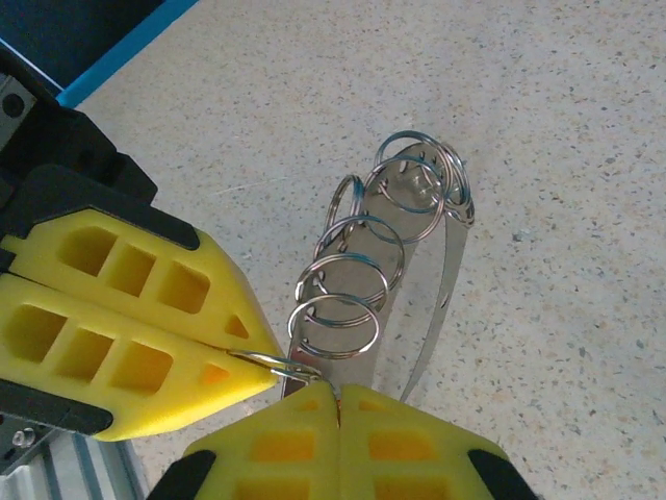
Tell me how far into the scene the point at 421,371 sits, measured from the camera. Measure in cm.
Roughly 23.2 centimetres

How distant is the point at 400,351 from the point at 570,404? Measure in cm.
Roughly 9.1 centimetres

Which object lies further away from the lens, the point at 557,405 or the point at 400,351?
The point at 400,351

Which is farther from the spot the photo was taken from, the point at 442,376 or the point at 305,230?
The point at 305,230

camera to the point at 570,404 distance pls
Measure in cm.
Roughly 20.3 centimetres

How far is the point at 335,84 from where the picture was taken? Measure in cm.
Roughly 34.5 centimetres

